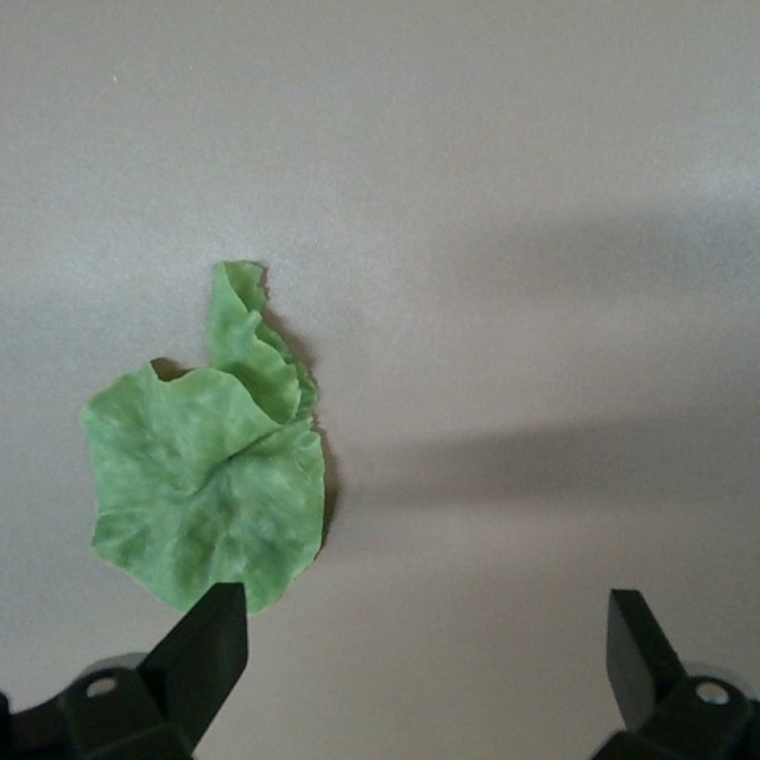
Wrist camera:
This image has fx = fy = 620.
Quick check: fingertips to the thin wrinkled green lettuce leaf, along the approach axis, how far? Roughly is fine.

8 centimetres

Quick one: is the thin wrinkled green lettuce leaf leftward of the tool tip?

Yes

